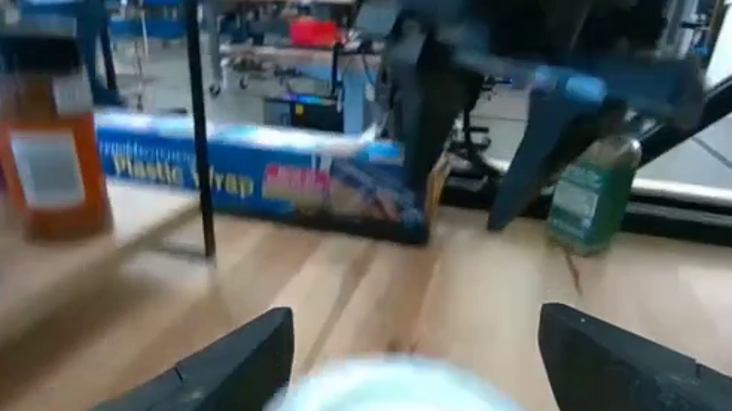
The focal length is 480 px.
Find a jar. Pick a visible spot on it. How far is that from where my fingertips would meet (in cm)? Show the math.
Where the fingertips would meet: at (417, 326), depth ≈ 11.0 cm
Jar: at (36, 88), depth ≈ 21.7 cm
Ahead = object depth - fingertip depth = 21.7 - 11.0 = 10.7 cm
Right of the fingertips ≈ -16.3 cm
Down from the fingertips ≈ -8.9 cm
Distance = √(ahead² + right² + down²) = √(10.7² + (-16.3)² + (-8.9)²) = 21.4 cm
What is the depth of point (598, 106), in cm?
20.4
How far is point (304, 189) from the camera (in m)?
0.400
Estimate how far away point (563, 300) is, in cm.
31.6
